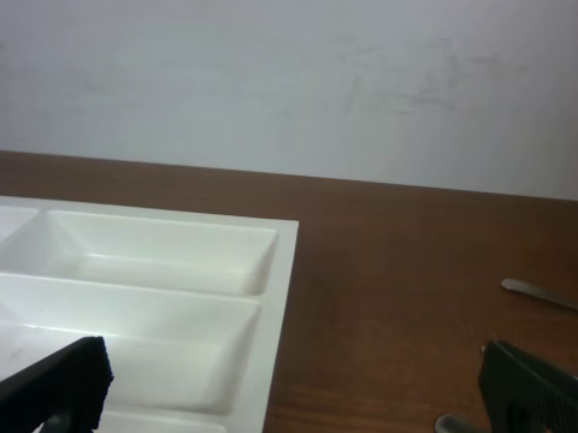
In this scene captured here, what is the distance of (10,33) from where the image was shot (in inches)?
23.01

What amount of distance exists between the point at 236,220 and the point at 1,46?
0.508 meters

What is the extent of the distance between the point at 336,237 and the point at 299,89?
239 millimetres

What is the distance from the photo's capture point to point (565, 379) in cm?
7.0

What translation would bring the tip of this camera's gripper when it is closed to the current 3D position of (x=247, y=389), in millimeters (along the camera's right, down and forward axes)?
(-25, 69, 138)

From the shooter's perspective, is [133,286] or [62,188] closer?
[133,286]

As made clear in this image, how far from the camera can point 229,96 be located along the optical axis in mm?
588

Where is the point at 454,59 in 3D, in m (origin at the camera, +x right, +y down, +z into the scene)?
(0.225, -0.213, 0.524)

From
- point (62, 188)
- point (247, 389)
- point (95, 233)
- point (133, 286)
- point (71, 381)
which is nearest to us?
point (71, 381)

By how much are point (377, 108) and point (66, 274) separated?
0.448 metres

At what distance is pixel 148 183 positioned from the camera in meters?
0.576

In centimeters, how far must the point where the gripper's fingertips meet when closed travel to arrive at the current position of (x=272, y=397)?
20.6

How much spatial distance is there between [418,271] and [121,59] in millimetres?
517

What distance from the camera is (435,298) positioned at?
377 mm

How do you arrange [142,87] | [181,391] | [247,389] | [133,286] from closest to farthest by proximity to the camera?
1. [247,389]
2. [181,391]
3. [133,286]
4. [142,87]

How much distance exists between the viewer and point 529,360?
0.078 metres

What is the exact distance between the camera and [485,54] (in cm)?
51.6

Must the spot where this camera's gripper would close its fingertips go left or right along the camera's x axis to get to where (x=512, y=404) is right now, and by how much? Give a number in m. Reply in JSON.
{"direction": "right", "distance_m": 0.047}

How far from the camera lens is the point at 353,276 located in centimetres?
40.4

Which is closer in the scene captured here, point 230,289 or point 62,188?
point 230,289

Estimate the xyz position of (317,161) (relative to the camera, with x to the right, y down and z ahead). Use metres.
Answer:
(0.045, -0.086, 0.615)

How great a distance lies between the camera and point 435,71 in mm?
534

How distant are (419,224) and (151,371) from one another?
0.360 meters

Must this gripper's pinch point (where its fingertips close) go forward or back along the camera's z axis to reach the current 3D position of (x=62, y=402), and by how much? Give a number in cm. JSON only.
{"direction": "back", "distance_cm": 1.7}

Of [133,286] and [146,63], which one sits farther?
[146,63]

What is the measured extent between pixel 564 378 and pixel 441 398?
243 mm

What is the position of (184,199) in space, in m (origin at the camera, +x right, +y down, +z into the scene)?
(-0.143, -0.024, 0.538)
